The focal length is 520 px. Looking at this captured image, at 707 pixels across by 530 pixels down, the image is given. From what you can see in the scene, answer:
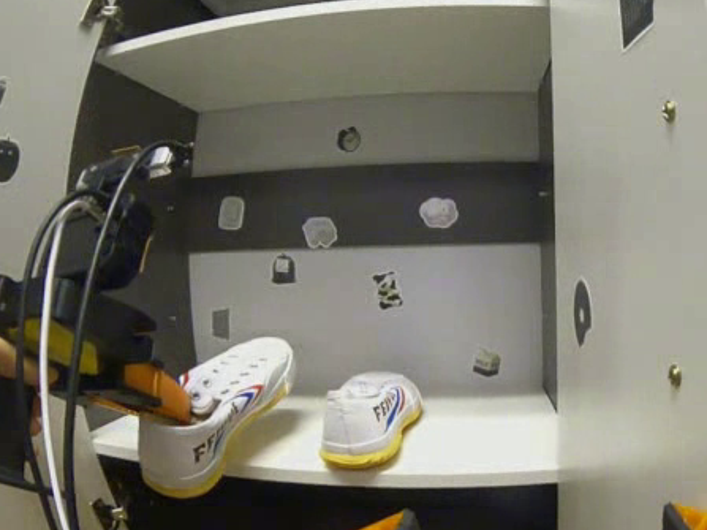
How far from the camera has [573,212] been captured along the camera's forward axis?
29.5 cm

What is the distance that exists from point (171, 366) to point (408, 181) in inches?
17.32

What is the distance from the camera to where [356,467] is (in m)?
0.39

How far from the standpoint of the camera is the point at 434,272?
66.2 centimetres

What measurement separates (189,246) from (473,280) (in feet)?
1.39

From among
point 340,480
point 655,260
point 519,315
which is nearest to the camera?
point 655,260

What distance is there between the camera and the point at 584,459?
26.8 cm

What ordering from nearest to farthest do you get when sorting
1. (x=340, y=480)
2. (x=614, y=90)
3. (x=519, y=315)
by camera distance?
(x=614, y=90), (x=340, y=480), (x=519, y=315)

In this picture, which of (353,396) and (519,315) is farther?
(519,315)

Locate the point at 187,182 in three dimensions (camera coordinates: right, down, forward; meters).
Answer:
(-0.259, -0.135, 0.723)

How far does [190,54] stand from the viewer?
1.738 feet

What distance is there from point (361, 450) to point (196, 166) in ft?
1.77

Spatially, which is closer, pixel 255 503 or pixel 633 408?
pixel 633 408

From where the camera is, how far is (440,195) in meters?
0.66

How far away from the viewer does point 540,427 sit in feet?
1.50

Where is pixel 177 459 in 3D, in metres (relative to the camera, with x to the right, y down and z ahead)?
(-0.152, 0.165, 0.356)

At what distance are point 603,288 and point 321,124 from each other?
0.55 metres

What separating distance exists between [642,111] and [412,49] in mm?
426

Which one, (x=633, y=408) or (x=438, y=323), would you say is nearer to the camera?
(x=633, y=408)

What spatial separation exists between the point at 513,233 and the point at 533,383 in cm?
23.5

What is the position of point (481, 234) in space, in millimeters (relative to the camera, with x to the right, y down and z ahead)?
(169, -46, 649)

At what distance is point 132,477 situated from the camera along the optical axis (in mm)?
509

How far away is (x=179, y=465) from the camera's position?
357 millimetres
